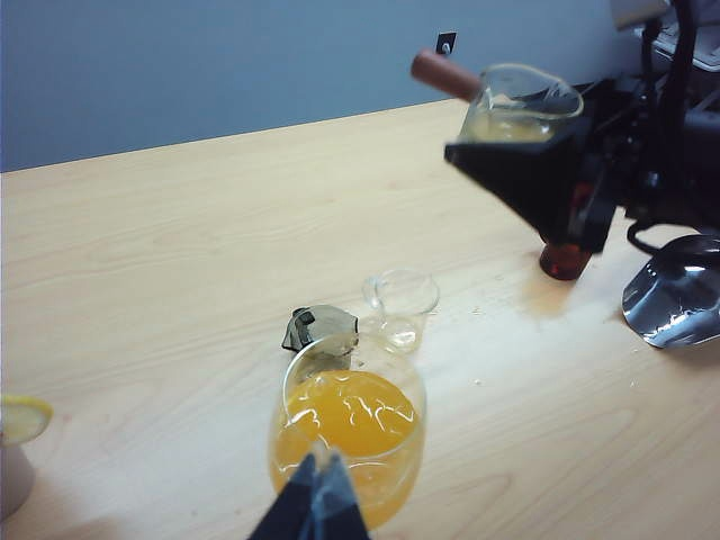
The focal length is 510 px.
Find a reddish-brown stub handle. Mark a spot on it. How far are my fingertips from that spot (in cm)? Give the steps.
Where the fingertips would meet: at (319, 476), depth ≈ 9.5 cm
Reddish-brown stub handle: at (431, 68), depth ≈ 31.7 cm
Ahead = object depth - fingertip depth = 31.7 - 9.5 = 22.2 cm
Right of the fingertips ≈ 4.7 cm
Down from the fingertips ≈ -16.4 cm
Distance = sqrt(ahead^2 + right^2 + down^2) = sqrt(22.2^2 + 4.7^2 + (-16.4)^2) = 28.0 cm
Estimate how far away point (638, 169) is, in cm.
26.1
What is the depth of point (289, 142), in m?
0.748
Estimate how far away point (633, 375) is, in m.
0.505
